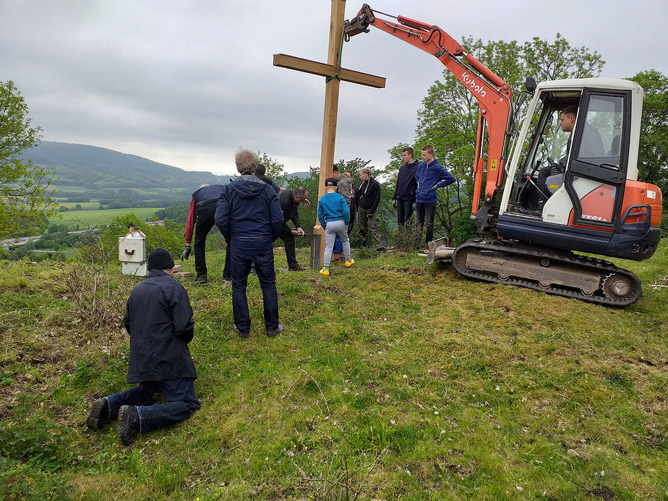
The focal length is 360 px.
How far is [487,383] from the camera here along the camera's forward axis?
3.71m

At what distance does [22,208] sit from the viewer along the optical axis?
16562 mm

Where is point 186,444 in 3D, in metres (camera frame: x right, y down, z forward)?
(-1.27, 1.66, 3.04)

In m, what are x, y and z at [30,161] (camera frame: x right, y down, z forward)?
(-14.30, -4.18, 16.72)

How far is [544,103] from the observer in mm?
6266

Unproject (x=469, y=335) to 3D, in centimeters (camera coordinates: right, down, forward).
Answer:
(175, 109, 459)

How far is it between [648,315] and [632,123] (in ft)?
9.30

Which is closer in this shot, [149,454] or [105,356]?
[149,454]

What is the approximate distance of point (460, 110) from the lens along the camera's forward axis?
18.0 meters

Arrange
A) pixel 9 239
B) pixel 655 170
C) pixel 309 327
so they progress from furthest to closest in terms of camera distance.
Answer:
1. pixel 655 170
2. pixel 9 239
3. pixel 309 327

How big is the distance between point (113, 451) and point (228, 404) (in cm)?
98

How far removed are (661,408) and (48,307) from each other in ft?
24.4

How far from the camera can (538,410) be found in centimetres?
333

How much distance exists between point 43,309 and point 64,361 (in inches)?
58.8

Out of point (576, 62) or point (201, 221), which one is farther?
point (576, 62)

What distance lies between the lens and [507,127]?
6676 mm

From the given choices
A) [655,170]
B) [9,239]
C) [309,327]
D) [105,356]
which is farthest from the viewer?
[655,170]

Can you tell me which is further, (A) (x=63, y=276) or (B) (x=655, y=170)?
(B) (x=655, y=170)

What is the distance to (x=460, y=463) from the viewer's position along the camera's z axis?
2.73 metres

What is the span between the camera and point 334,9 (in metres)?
6.99

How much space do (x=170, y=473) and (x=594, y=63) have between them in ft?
73.7

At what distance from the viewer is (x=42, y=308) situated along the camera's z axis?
507 centimetres

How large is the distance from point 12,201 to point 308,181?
13.8 meters
